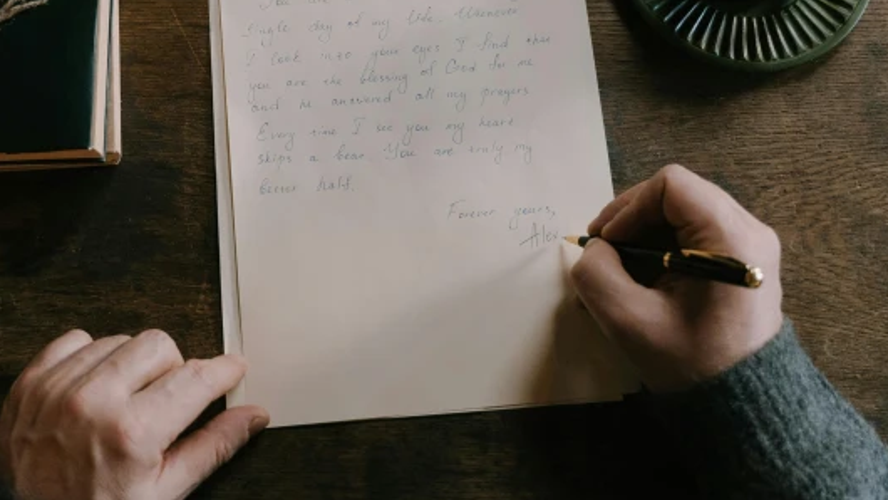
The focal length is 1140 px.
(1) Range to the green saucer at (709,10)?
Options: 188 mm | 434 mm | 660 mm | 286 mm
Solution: 660 mm
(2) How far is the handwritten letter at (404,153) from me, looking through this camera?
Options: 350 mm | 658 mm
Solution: 658 mm
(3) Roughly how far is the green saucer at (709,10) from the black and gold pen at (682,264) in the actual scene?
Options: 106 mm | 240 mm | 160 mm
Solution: 160 mm
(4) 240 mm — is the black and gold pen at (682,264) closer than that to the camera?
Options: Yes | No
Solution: No
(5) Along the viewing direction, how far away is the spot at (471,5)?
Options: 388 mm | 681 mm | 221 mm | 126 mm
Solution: 681 mm
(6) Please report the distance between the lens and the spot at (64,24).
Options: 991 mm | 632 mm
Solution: 632 mm
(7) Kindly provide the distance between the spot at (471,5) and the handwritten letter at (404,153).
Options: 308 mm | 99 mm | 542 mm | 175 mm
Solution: 99 mm
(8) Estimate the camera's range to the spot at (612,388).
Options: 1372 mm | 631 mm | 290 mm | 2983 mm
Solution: 631 mm
